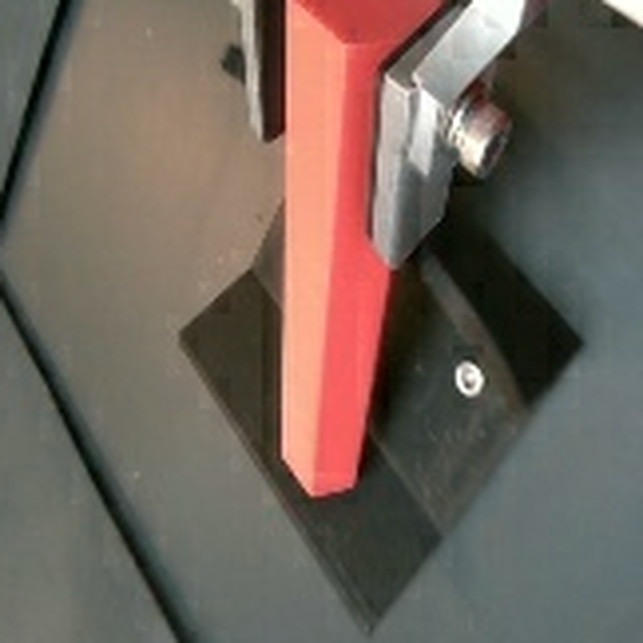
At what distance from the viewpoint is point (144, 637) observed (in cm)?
32.9

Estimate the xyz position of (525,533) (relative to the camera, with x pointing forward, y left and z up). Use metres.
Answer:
(0.232, -0.075, -0.059)

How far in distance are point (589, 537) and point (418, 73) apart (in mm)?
164

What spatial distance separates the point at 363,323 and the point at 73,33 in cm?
25.9

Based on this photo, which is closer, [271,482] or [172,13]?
[271,482]

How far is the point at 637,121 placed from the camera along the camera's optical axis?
0.649 ft

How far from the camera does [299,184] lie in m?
0.144

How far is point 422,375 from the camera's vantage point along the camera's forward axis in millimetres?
240

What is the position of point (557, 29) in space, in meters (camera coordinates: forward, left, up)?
(0.208, -0.080, 0.075)

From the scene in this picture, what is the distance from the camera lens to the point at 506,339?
6.75 inches

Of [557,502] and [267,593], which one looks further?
[267,593]

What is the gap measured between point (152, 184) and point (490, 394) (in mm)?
190

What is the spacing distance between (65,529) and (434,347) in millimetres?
230

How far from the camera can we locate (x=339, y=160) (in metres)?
0.129

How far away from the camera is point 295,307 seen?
6.81 inches

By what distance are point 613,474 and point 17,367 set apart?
332mm

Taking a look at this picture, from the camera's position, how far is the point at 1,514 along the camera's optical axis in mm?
350

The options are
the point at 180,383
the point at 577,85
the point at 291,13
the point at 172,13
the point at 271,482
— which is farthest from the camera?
the point at 180,383

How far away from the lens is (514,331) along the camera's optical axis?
180mm

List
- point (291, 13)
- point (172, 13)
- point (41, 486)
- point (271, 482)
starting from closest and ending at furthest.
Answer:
1. point (291, 13)
2. point (271, 482)
3. point (172, 13)
4. point (41, 486)

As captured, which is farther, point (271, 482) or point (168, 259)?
point (168, 259)

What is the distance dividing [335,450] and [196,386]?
0.122 m

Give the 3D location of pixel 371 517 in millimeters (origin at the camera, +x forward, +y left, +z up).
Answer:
(243, -19, -57)
